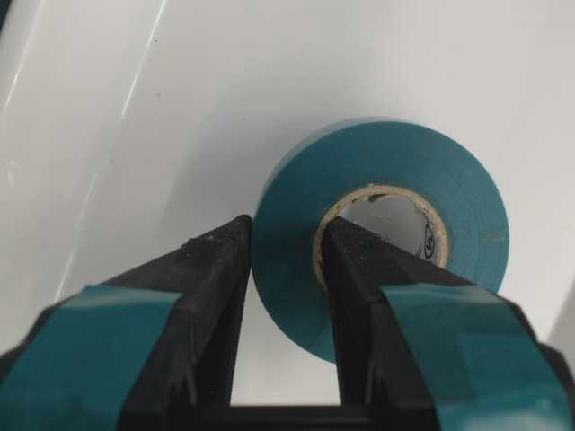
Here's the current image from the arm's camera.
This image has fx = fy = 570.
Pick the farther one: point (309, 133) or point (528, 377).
Point (309, 133).
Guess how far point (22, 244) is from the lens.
Approx. 17.5cm.
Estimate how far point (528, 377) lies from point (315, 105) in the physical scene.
Approx. 12.2cm.
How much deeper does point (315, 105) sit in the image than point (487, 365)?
Approx. 10.5cm.
